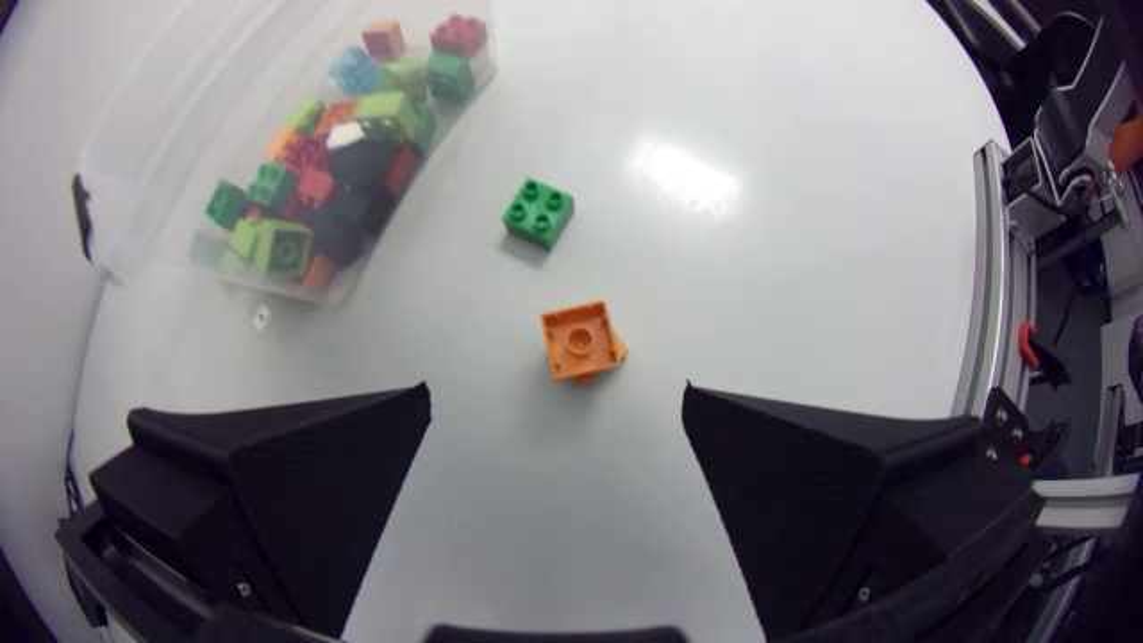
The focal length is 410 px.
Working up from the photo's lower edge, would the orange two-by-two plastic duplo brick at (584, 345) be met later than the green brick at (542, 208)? no
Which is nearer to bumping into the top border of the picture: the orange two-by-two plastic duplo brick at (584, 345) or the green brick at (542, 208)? the green brick
